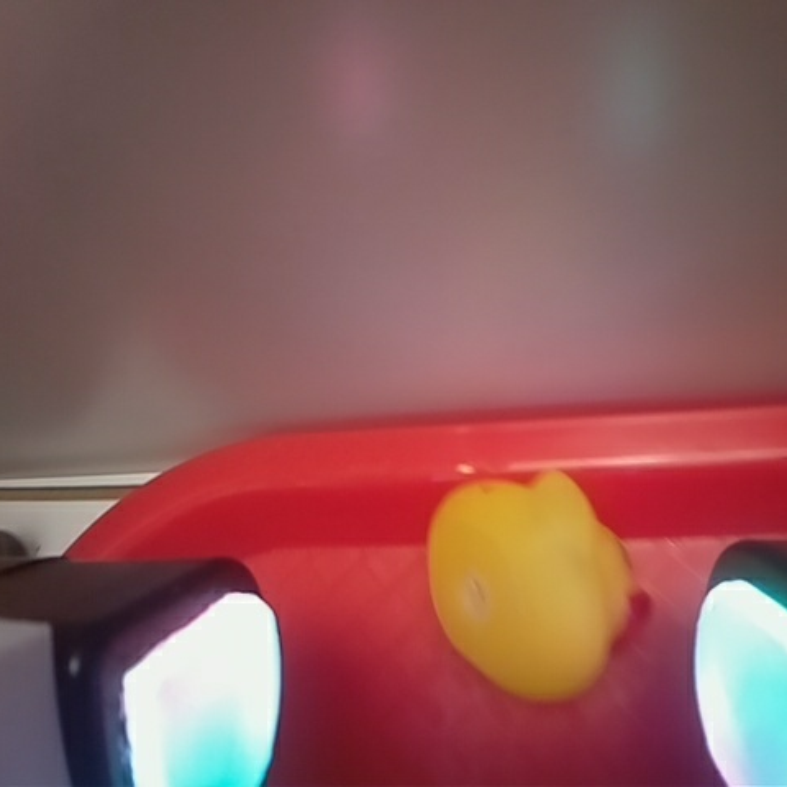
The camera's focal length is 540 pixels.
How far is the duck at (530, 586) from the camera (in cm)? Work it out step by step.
Real size ≈ 3.2 cm
Endpoints: (518, 484), (545, 700)
Size in pixels = √((545 − 518)² + (700 − 484)²) = 218 px
Depth = focal length × real size ÷ size in pixels = 540 × 3.2 ÷ 218 = 7.9 cm
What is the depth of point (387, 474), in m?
0.100
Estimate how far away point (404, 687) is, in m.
0.093
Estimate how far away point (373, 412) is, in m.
0.111
